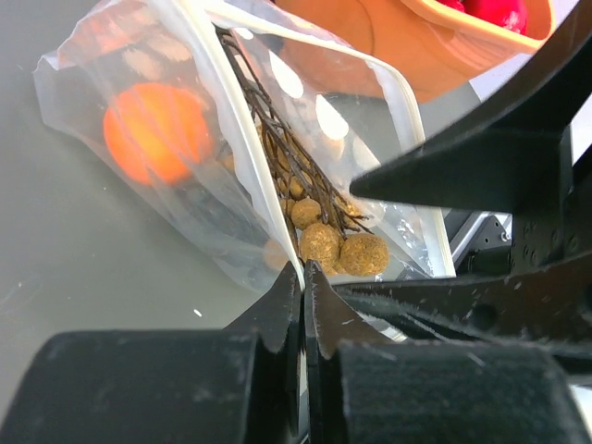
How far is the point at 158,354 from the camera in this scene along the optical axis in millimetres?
33

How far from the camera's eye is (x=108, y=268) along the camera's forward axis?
0.270 meters

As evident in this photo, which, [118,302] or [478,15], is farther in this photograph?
[478,15]

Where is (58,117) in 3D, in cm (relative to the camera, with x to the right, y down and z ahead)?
(-18.7, -8.1, 27.5)

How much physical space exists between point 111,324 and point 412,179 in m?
0.234

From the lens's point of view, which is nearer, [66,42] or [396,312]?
[396,312]

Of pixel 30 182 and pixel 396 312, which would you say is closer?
pixel 396 312

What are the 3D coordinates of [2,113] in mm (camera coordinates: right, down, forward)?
(-216, -79, 258)

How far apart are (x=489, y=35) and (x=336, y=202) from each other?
221 mm

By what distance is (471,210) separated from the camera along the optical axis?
6.95 inches

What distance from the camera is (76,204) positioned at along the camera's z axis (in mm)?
269

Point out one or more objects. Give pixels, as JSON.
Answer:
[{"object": "zip-top bag", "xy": [230, 185]}, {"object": "orange ball", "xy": [156, 133]}]

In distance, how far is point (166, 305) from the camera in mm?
285

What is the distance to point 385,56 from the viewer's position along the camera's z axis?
332mm

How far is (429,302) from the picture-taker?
12.2 cm

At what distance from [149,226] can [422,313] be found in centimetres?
23.7

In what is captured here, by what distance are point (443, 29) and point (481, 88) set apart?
13.77 inches

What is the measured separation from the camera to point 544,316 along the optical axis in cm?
8.6
